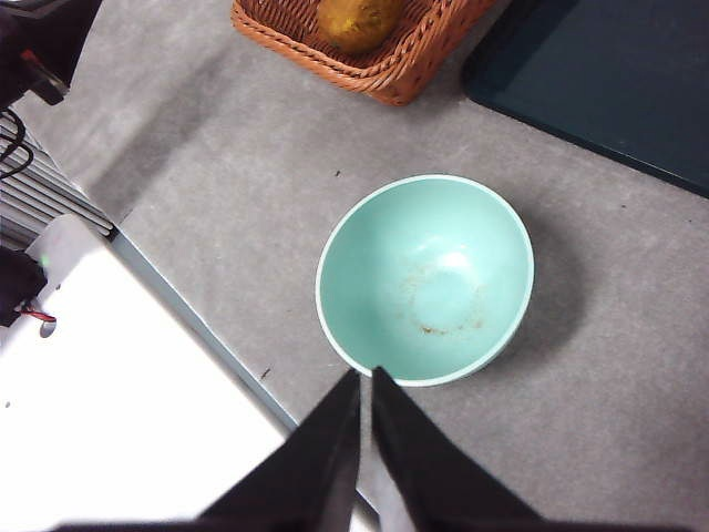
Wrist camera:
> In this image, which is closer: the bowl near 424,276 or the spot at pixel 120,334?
The bowl near 424,276.
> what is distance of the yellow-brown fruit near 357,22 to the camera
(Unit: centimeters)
37.2 cm.
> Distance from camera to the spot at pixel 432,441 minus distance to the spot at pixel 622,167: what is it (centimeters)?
-21.6 cm.
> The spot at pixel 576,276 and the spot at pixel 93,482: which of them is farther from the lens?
The spot at pixel 93,482.
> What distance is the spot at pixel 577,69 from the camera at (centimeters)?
33.4 cm.
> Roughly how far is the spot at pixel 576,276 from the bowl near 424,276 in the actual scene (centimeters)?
9.0 cm.
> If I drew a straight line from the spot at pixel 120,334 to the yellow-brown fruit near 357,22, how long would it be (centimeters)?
30.3 cm.
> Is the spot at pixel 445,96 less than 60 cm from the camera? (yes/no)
Yes.
